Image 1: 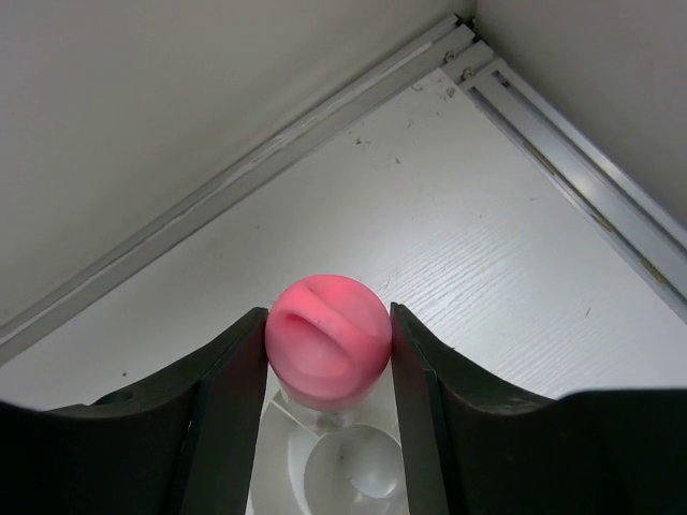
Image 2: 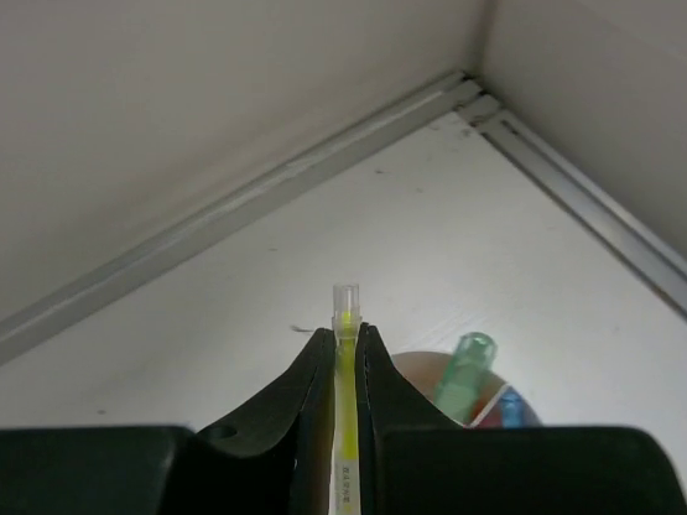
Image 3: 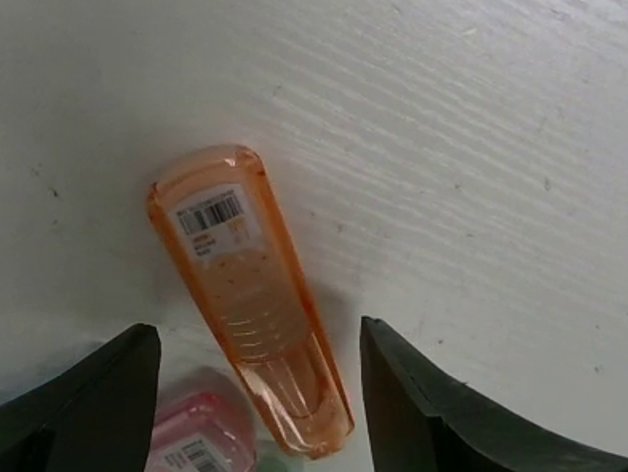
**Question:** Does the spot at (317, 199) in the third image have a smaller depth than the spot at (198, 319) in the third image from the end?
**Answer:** yes

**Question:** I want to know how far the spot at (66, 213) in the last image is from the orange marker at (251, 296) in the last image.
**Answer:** roughly 47 mm

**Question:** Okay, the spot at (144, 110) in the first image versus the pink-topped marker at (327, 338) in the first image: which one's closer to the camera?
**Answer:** the pink-topped marker at (327, 338) in the first image

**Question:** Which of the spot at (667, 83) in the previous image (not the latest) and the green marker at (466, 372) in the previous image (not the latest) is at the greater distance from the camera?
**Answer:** the spot at (667, 83) in the previous image (not the latest)

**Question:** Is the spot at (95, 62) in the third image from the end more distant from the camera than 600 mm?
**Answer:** no

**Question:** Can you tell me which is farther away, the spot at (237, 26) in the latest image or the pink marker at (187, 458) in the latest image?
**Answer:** the pink marker at (187, 458) in the latest image

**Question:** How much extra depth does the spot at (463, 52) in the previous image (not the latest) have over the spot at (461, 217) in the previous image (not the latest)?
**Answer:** roughly 95 mm

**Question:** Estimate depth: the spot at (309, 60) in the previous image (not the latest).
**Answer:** roughly 428 mm

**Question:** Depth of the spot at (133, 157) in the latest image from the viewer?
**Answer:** roughly 139 mm

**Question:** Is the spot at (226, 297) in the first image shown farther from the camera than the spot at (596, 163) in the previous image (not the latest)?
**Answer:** no

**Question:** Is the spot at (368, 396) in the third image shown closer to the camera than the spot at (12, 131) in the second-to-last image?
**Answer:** yes

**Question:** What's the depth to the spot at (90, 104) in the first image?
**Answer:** roughly 304 mm

